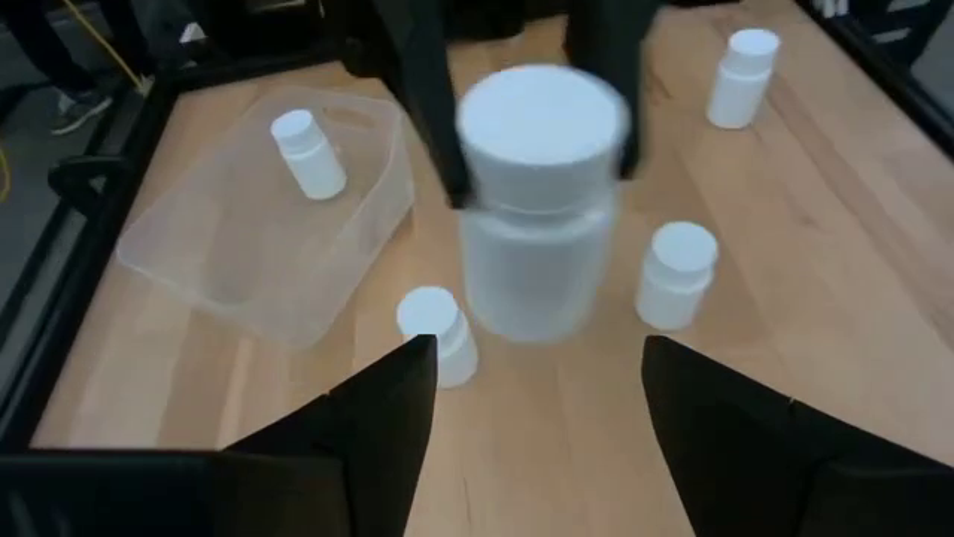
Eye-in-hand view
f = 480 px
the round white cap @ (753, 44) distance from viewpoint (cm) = 37.0
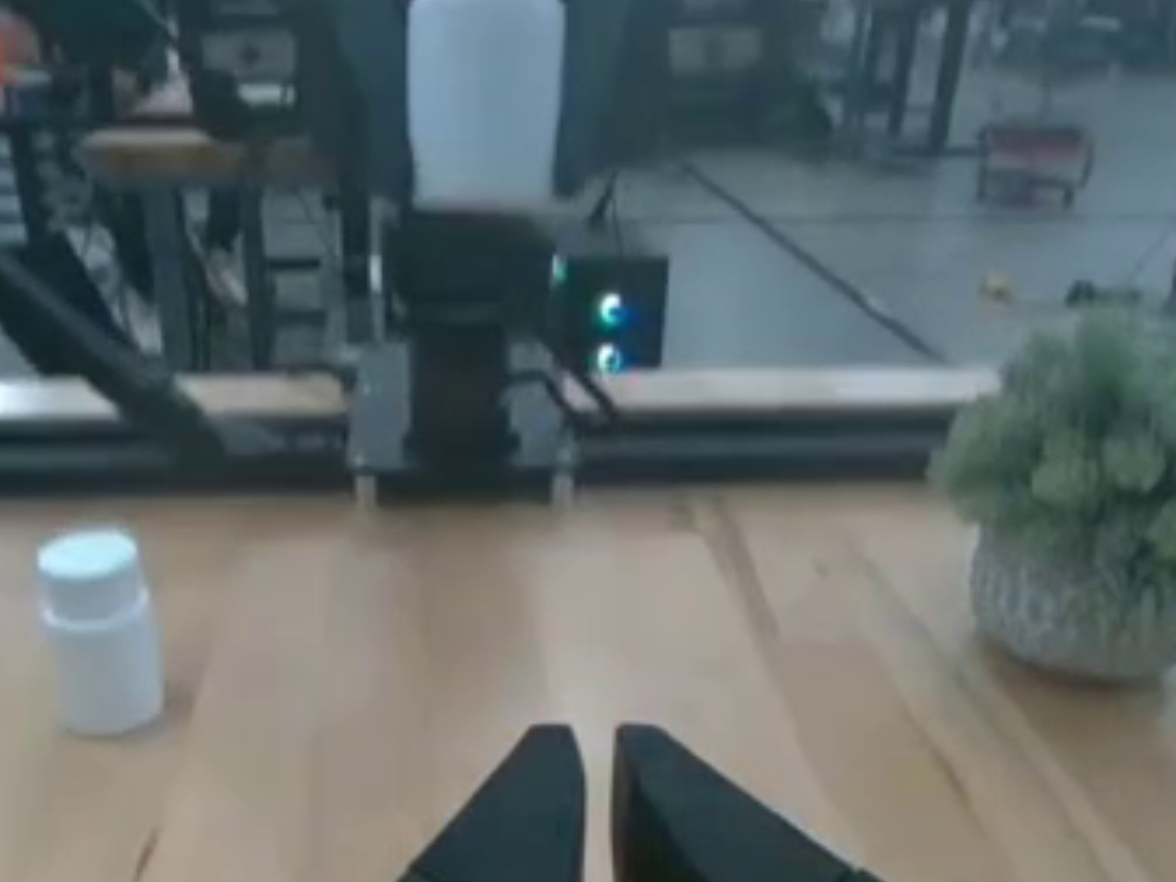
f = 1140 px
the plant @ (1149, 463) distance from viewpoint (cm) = 39.8
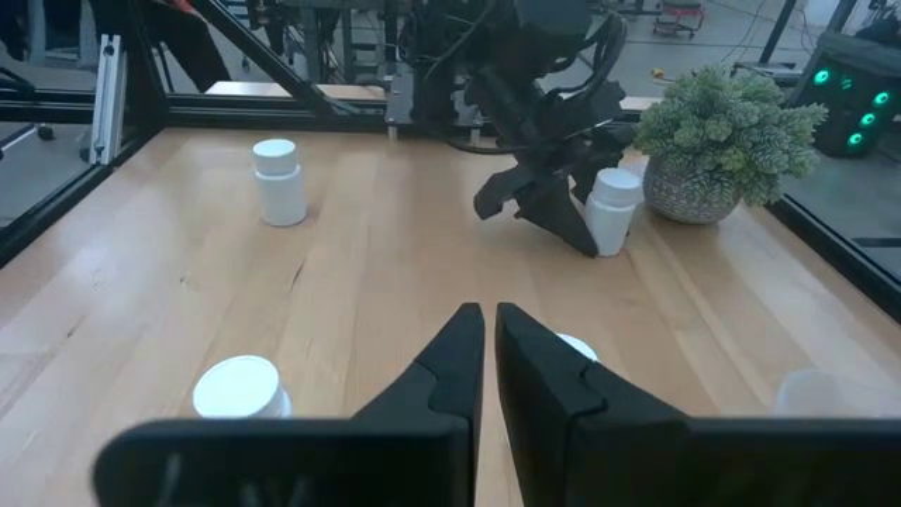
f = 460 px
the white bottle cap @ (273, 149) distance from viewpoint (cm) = 38.8
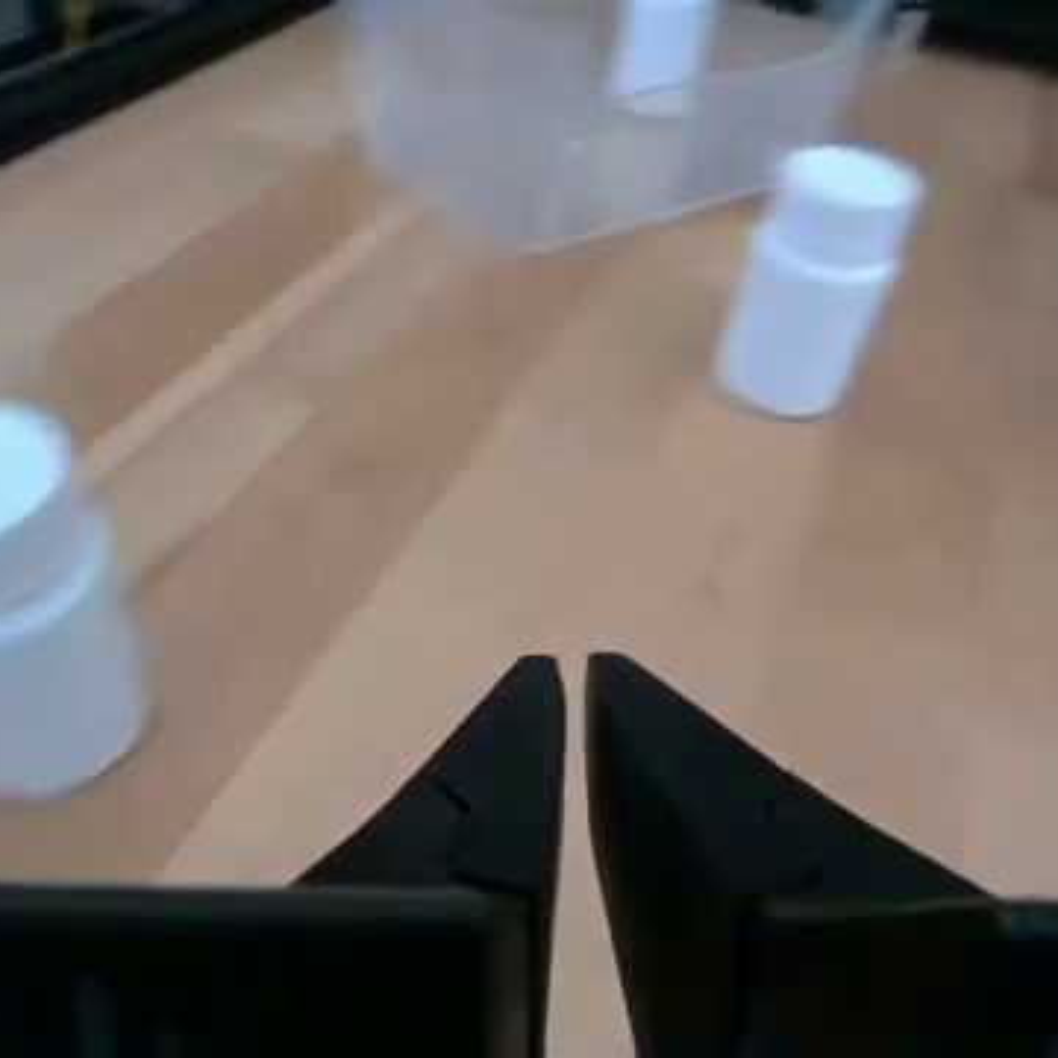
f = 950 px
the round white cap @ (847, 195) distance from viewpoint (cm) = 25.5
